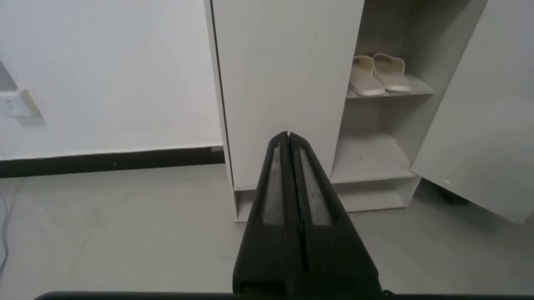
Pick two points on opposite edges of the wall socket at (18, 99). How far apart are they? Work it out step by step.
Real size ≈ 7.3 cm
Edge pixels: (18, 89), (20, 116)
Size in the image = sqrt((20 - 18)^2 + (116 - 89)^2) = 27 px
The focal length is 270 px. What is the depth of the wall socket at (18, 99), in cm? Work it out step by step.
Depth = focal length * real size / size in the image = 270 * 7.3 / 27 = 73.0 cm
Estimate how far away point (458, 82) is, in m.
0.52
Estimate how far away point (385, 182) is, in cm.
81.7
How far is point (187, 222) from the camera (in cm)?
74.7
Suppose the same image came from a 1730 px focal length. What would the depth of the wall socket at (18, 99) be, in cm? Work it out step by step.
Depth = focal length * real size / size in the image = 1730 * 7.3 / 27 = 467.7 cm
